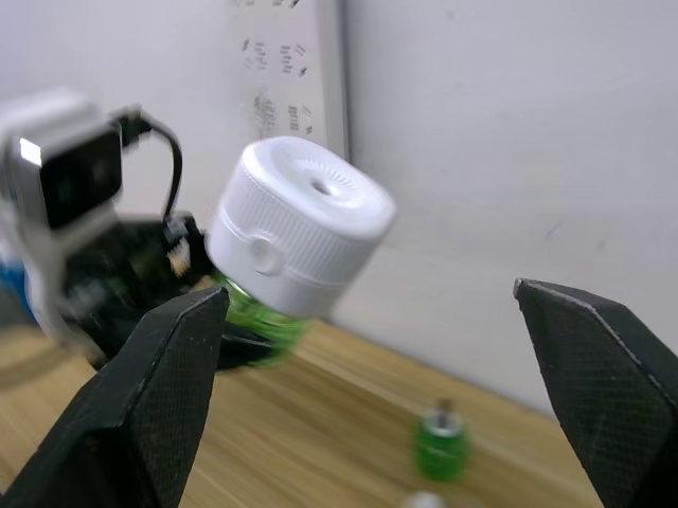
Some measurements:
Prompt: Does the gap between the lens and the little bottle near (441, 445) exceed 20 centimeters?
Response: Yes.

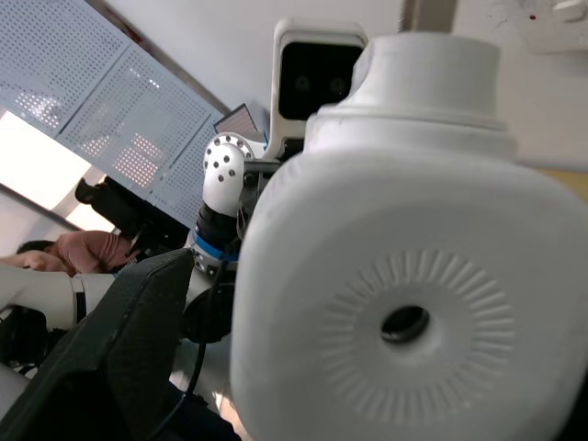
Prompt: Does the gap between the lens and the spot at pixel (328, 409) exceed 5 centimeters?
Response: Yes.

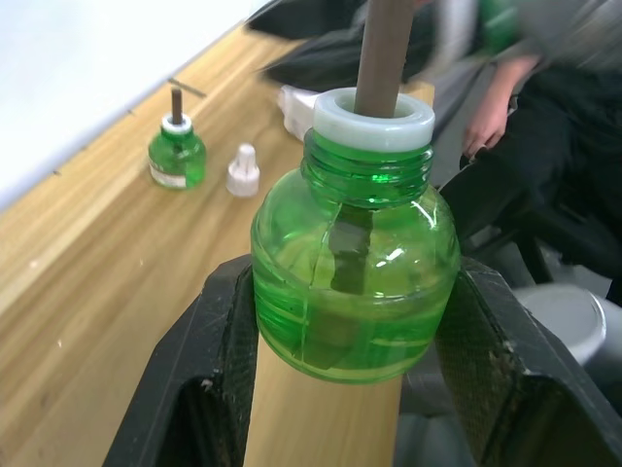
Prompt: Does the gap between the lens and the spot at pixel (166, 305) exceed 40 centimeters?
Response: No.

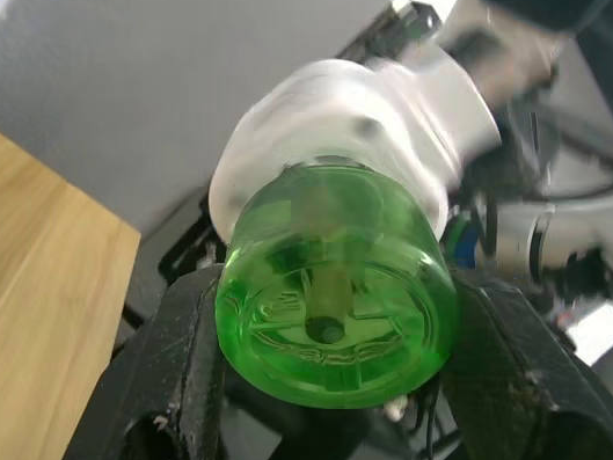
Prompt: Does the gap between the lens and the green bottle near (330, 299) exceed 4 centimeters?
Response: Yes.

